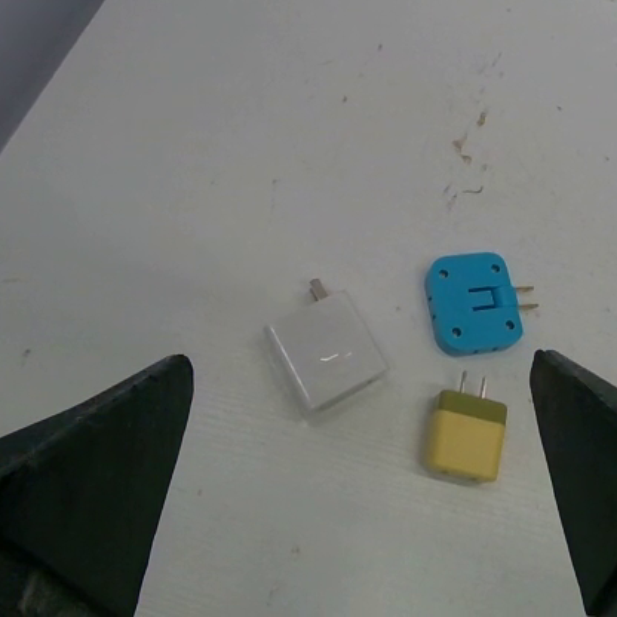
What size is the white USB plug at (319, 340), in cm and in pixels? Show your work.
Physical span ≈ 5.6 cm
Opposite edges: (303, 309), (349, 394)
Apparent span = sqrt((349 - 303)^2 + (394 - 309)^2) = 97 px
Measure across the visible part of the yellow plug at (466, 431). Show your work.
Physical span ≈ 4.5 cm
Opposite edges: (458, 476), (473, 394)
Apparent span = sqrt((473 - 458)^2 + (476 - 394)^2) = 83 px
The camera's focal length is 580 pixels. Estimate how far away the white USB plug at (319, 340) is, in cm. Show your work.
Depth = focal length * physical span / apparent span = 580 * 5.6 / 97 = 33.5 cm
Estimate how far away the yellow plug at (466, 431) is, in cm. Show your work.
Depth = focal length * physical span / apparent span = 580 * 4.5 / 83 = 31.4 cm
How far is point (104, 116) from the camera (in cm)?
40.3
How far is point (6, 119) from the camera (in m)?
0.415
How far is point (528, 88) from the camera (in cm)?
47.1
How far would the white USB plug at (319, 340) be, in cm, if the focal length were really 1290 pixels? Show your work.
Depth = focal length * physical span / apparent span = 1290 * 5.6 / 97 = 74.5 cm
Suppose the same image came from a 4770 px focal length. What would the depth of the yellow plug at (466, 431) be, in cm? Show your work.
Depth = focal length * physical span / apparent span = 4770 * 4.5 / 83 = 258.6 cm
